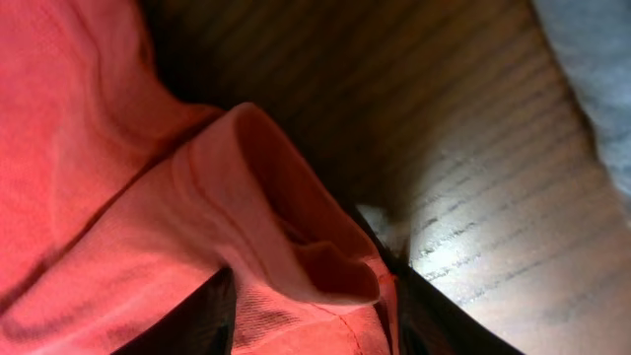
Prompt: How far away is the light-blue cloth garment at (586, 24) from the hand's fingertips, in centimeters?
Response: 8.6 cm from the fingertips.

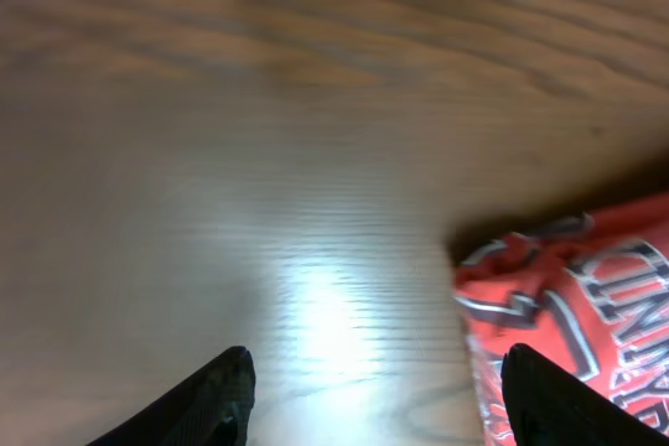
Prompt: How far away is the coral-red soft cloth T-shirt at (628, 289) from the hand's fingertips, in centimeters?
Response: 15.0 cm from the fingertips.

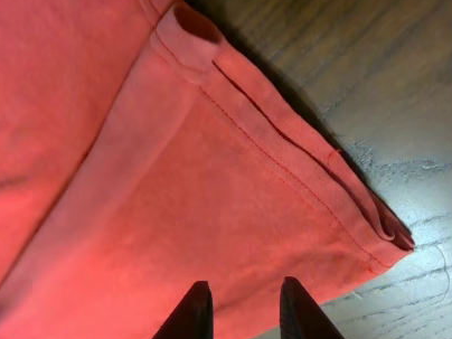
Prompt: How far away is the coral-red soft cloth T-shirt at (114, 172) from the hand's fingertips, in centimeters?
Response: 13.5 cm from the fingertips.

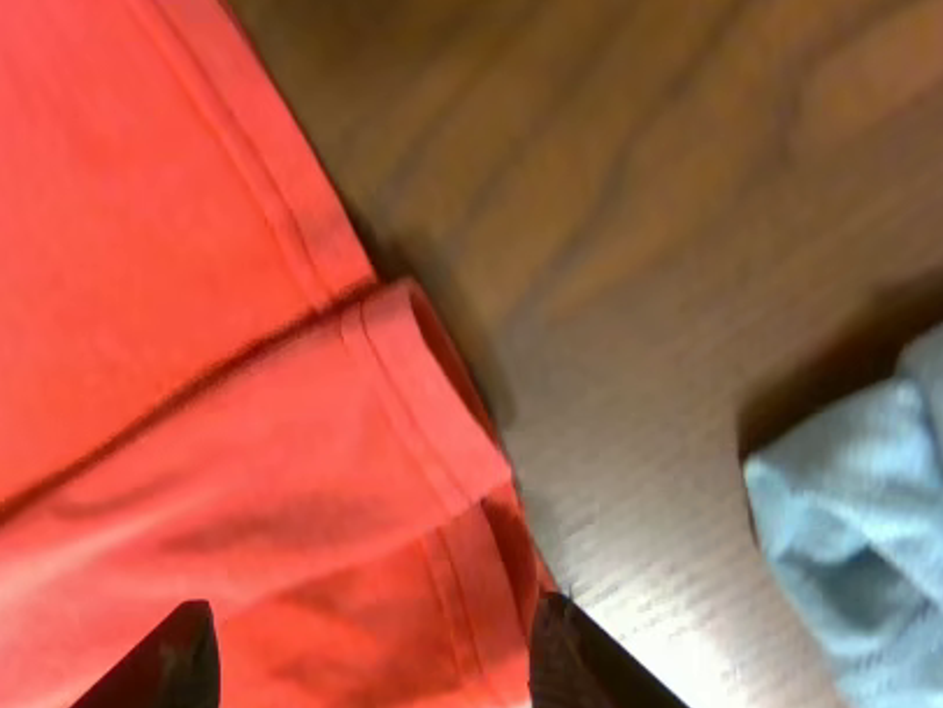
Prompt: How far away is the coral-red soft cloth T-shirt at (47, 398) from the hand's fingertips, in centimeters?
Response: 14.2 cm from the fingertips.

